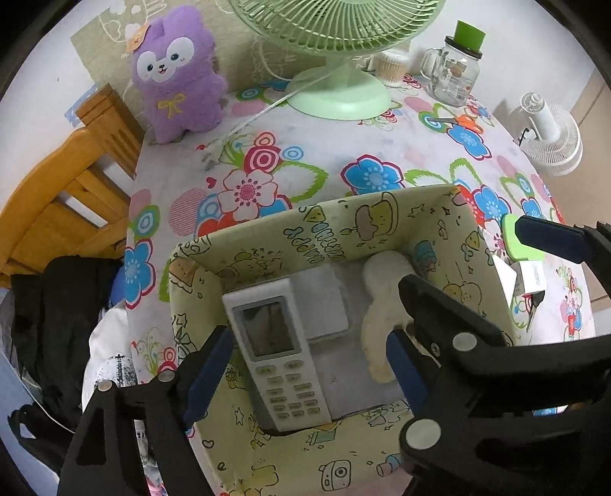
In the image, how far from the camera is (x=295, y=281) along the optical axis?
171mm

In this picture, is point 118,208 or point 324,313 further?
point 118,208

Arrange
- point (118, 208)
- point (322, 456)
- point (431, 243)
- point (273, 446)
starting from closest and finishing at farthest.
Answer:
point (322, 456) → point (273, 446) → point (431, 243) → point (118, 208)

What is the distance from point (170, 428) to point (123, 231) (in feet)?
2.16

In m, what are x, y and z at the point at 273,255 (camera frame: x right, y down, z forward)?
(-0.023, -0.007, 0.153)

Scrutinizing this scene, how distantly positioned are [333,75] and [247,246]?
1.003ft

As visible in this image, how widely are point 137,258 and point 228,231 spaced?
0.19m

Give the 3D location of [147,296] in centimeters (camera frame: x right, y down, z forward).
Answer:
(-17.7, 3.4, 21.4)

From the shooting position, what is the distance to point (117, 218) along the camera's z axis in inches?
17.70

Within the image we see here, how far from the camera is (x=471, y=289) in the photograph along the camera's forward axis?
132 mm

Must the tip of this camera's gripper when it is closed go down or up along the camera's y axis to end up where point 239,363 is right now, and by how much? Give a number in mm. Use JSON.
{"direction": "down", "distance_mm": 37}

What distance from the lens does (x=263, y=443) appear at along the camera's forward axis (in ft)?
0.44

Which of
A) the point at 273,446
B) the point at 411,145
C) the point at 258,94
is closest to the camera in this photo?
the point at 273,446

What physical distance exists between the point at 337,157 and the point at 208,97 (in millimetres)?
207

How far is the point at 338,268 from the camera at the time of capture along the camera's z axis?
203 millimetres

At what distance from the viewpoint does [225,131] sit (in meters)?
0.29

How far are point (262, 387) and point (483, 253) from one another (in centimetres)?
17.1

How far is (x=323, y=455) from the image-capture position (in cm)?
10.6

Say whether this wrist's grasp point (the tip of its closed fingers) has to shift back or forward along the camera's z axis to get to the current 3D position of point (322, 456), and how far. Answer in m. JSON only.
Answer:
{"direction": "back", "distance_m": 0.026}

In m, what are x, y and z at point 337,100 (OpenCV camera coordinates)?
(0.043, -0.241, 0.276)

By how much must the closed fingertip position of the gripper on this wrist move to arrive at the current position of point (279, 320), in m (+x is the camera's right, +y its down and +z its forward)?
(-0.017, -0.002, 0.008)

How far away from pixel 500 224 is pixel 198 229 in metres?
0.38

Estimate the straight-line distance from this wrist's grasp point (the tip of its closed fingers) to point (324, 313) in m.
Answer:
0.04

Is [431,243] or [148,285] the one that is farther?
[148,285]

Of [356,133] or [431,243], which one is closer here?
[431,243]

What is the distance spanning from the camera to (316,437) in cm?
13.3

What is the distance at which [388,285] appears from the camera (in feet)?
0.60
